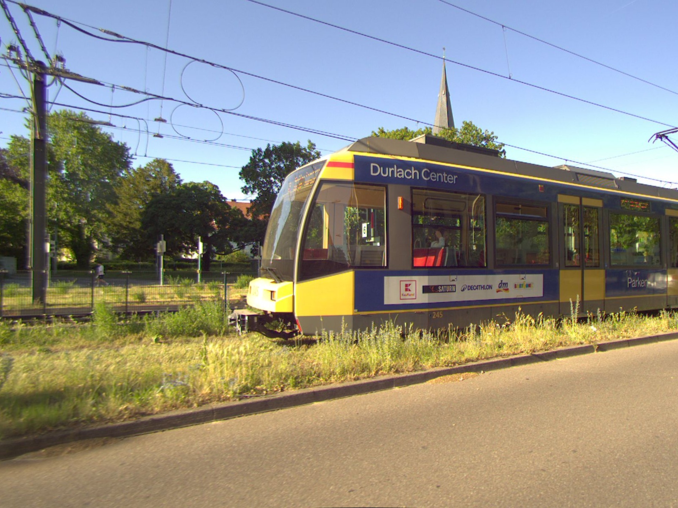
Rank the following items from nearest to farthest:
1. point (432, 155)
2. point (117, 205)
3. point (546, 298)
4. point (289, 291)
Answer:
point (289, 291)
point (432, 155)
point (546, 298)
point (117, 205)

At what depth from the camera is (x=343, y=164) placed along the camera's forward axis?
20.3 feet

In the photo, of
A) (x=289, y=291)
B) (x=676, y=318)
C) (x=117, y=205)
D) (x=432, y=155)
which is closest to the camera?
(x=289, y=291)

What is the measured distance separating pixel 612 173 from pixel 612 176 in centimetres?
7

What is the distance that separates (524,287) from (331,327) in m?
4.03

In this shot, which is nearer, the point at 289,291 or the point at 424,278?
the point at 289,291

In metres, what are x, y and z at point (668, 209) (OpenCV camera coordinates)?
(8.45, -1.10, 10.15)

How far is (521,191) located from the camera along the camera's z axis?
768 cm

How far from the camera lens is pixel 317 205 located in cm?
850

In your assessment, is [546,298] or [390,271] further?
[546,298]

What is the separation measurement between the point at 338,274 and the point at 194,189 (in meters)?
42.0

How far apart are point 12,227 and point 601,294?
7401 centimetres

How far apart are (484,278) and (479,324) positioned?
781mm

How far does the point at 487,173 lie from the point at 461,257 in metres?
1.59

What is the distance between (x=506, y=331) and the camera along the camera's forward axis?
23.4 feet

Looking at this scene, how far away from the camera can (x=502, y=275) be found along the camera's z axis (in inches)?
292

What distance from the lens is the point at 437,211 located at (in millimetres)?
9947

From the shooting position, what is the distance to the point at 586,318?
28.8 feet

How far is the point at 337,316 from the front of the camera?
20.0 ft

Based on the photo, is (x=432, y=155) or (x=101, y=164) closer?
(x=432, y=155)

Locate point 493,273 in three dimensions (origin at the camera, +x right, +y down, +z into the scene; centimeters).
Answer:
(278, 34, 732)

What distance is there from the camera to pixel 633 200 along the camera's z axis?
9.45 metres

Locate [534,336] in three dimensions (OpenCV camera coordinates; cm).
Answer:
(317, 128, 654)
